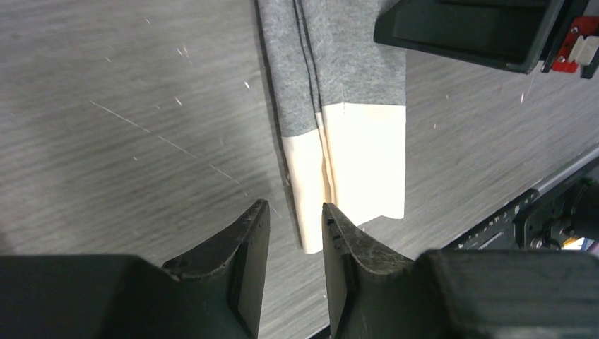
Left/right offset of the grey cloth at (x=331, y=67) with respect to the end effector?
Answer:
right 2.0 cm
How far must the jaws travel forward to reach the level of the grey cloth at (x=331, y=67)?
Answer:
6.7 cm
